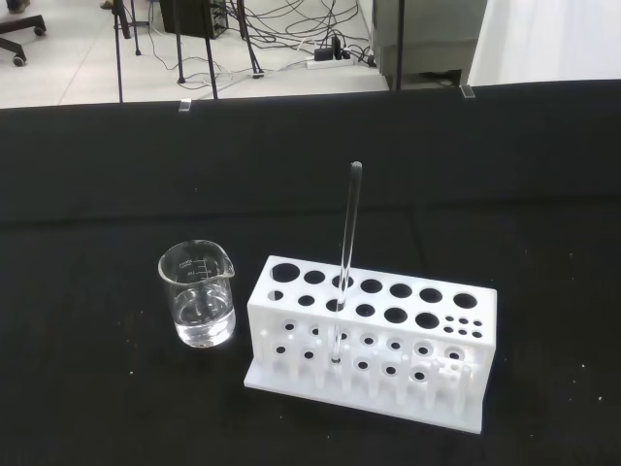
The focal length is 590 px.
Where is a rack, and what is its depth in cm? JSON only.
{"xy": [374, 335], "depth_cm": 54.3}
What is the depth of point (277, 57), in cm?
296.6
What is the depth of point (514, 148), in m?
0.91
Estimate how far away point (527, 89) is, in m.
1.05
